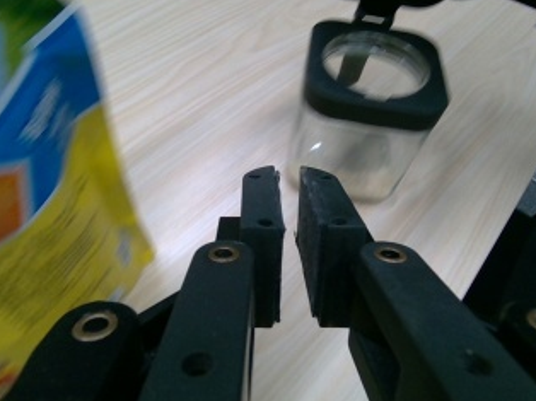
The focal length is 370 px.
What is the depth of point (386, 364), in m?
0.07
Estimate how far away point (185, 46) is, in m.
0.33
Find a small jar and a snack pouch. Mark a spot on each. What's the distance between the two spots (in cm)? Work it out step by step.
Small jar: pixel (374, 101), depth ≈ 17.8 cm
Snack pouch: pixel (24, 246), depth ≈ 10.9 cm
Gap in the image plane ≈ 13.9 cm
Depth gap = 17.8 − 10.9 = 6.9 cm
Distance = √(gap in the image plane² + depth gap²) = √(13.9² + 6.9²) = 15.5 cm
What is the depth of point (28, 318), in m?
0.13
